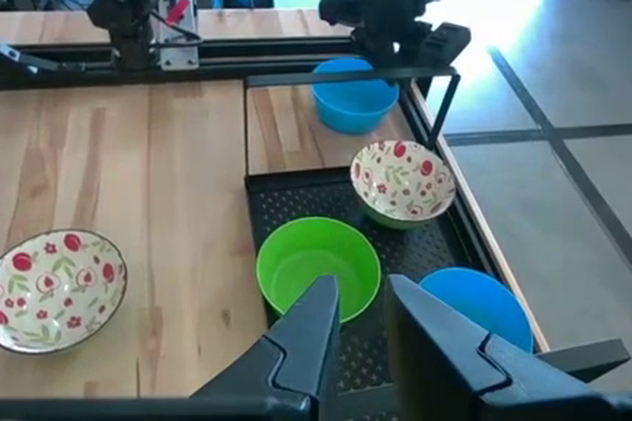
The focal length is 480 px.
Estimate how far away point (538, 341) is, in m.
0.465
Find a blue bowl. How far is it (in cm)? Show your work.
Pixel: (466, 289)
Edges: (439, 271), (532, 332)
Size in the image = √((532 − 439)² + (332 − 271)²) = 111 px
Real size ≈ 9.7 cm
Distance = focal length × real size ÷ size in the image = 480 × 9.7 ÷ 111 = 41.9 cm
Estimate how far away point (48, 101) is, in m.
0.620
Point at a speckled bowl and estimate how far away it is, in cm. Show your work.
Pixel: (53, 287)
Edges: (25, 240), (76, 342)
Size in the image = √((76 − 25)² + (342 − 240)²) = 114 px
Real size ≈ 10.4 cm
Distance = focal length × real size ÷ size in the image = 480 × 10.4 ÷ 114 = 43.8 cm
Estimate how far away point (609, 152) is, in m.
2.021
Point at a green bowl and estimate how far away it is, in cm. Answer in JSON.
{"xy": [315, 249], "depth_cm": 49.8}
